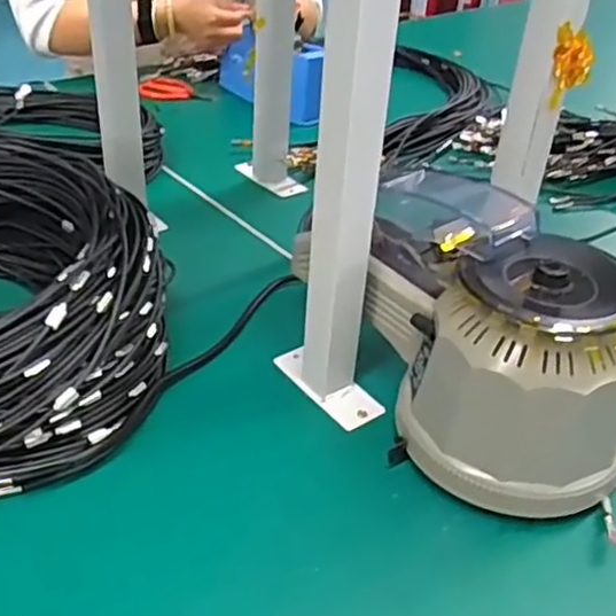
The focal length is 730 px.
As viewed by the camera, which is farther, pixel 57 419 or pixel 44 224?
pixel 44 224

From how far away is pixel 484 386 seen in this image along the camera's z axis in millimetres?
455

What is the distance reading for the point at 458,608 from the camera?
437 mm

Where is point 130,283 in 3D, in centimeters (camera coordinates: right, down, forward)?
(-12.6, -1.7, 52.3)

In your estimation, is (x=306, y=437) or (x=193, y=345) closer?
(x=306, y=437)

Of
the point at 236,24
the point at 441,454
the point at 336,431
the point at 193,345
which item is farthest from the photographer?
the point at 236,24

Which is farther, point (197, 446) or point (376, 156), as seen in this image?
point (197, 446)

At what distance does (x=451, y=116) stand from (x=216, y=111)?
346mm

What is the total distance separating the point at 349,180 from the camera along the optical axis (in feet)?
1.531

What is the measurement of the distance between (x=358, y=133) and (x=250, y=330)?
243 mm

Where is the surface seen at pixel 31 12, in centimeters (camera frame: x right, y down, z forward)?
(-40.1, -42.9, 107.6)

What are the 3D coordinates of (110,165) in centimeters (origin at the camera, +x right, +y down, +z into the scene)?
(-20.2, -14.6, 75.8)

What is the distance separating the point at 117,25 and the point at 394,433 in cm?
44.9

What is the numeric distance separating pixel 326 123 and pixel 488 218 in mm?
193

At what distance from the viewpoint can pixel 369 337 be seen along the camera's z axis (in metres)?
0.568

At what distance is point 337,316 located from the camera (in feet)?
1.743

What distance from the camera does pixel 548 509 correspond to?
48.3 cm

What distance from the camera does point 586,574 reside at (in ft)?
1.521

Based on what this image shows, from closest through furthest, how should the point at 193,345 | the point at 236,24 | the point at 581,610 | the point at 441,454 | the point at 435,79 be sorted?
the point at 581,610 → the point at 441,454 → the point at 193,345 → the point at 236,24 → the point at 435,79

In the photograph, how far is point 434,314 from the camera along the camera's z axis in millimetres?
510

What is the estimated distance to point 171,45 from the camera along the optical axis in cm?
132.0

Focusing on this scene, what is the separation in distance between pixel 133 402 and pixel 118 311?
7.6 cm

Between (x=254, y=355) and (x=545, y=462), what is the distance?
253 millimetres
